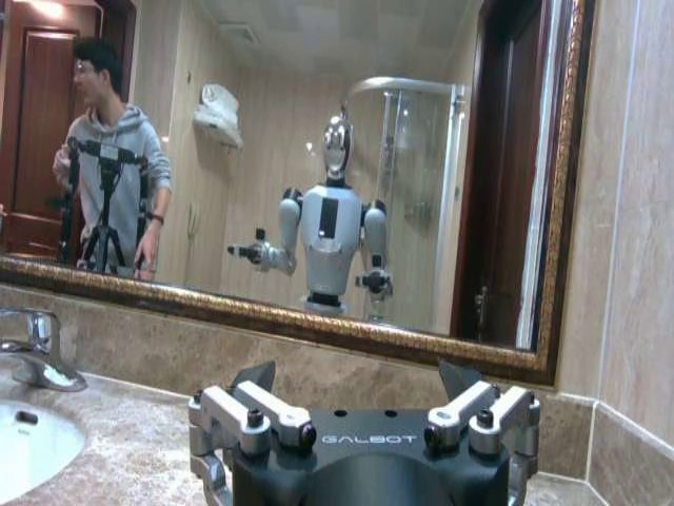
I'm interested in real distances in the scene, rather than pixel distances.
> What distance is there between the spot at pixel <359, 376> and the spot at pixel <264, 105>? Reply in plain English.
The direct distance between the spot at pixel <359, 376> and the spot at pixel <264, 105> works out to 136.5 cm.
> Give the range difference of the spot at pixel <100, 249> relative to the spot at pixel <169, 327>. Reply in plain English.
The distance from the camera to the spot at pixel <100, 249> minus the distance to the spot at pixel <169, 327> comes out to 46.0 cm.
> Camera distance of the spot at pixel <464, 252>? Reply in plain English.
The spot at pixel <464, 252> has a depth from the camera of 95.2 cm.
> What's the distance from my viewpoint to the spot at pixel <255, 137>? Reply in plain English.
The camera depth at the spot at pixel <255, 137> is 158.3 cm.
> which one is more distant the spot at pixel <264, 105> or the spot at pixel <359, 376>
Reply in plain English.
Seen from the camera, of the spot at pixel <264, 105> and the spot at pixel <359, 376> the further one is the spot at pixel <264, 105>.
